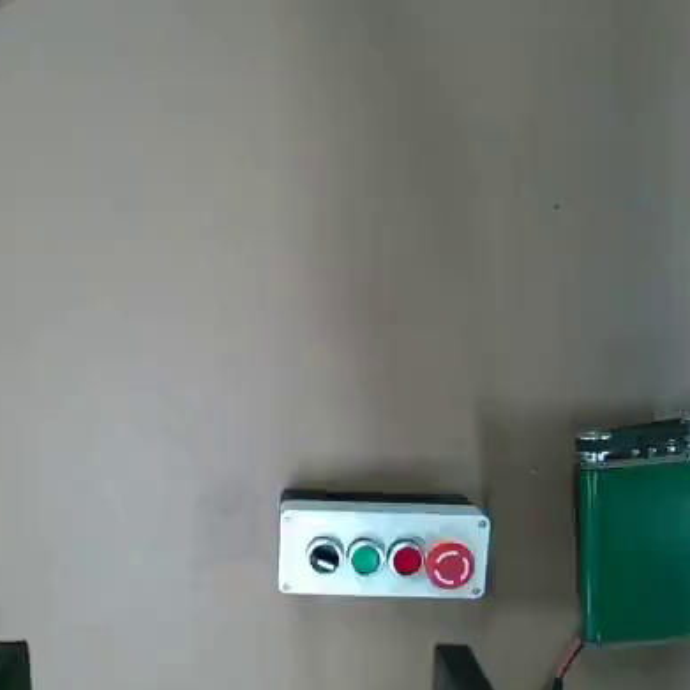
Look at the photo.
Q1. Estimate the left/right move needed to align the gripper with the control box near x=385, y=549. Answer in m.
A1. Roughly 0.092 meters right.

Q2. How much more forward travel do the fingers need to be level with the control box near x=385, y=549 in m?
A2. Roughly 0.390 meters.

